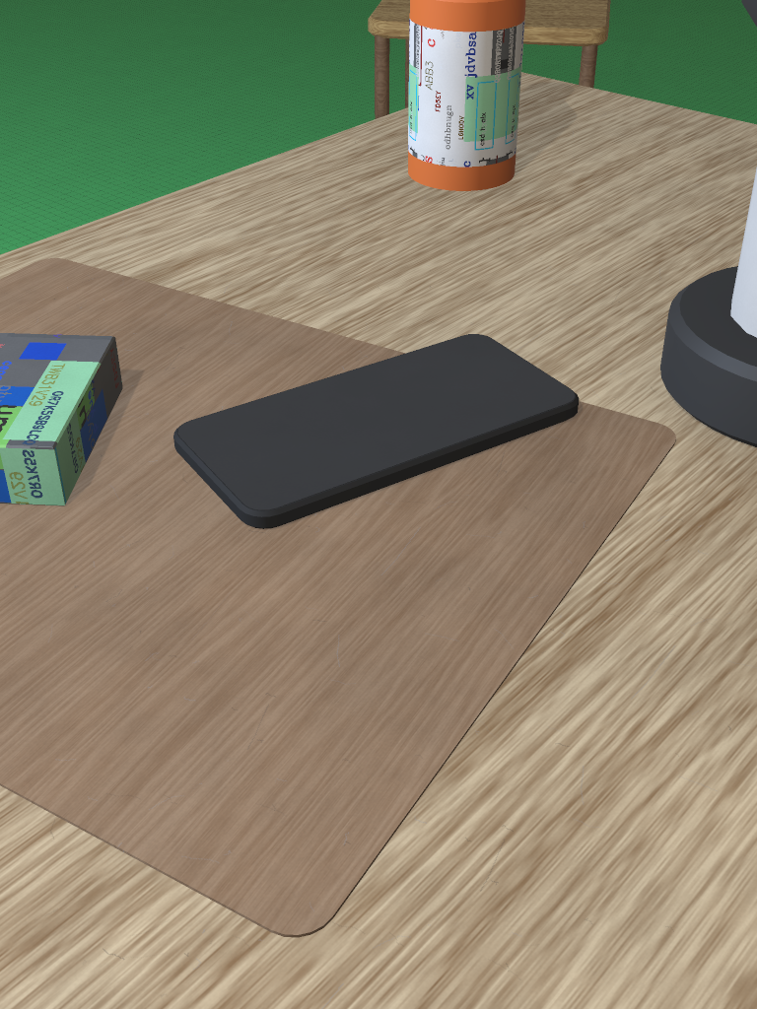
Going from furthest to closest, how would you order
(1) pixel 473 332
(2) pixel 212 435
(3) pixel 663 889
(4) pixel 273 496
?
(1) pixel 473 332, (2) pixel 212 435, (4) pixel 273 496, (3) pixel 663 889

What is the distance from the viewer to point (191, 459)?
0.46 m

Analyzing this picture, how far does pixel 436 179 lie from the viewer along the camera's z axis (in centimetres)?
71.7

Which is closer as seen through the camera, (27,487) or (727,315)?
(27,487)

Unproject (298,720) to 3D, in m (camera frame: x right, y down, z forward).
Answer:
(-0.024, 0.065, 0.355)

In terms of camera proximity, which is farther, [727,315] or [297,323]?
[297,323]

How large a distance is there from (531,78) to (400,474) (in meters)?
0.57

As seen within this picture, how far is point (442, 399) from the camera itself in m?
0.49

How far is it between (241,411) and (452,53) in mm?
302

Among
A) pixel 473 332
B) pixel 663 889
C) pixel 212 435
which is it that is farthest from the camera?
pixel 473 332

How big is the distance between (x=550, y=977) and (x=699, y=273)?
42.6cm

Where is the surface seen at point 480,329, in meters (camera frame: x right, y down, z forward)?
(0.049, -0.084, 0.567)

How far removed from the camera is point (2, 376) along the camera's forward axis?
47.3cm

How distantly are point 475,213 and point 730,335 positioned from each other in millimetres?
242

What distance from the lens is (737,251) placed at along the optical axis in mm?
641

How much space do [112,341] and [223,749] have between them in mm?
219

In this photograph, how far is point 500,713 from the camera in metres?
0.36

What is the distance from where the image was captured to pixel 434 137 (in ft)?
2.31

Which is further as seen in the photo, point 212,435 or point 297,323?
point 297,323

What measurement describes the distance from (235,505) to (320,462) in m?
0.04

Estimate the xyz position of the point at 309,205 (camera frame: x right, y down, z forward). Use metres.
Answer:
(-0.041, -0.177, 0.698)

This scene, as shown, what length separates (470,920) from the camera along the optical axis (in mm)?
300

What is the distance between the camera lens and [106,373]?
0.49 m
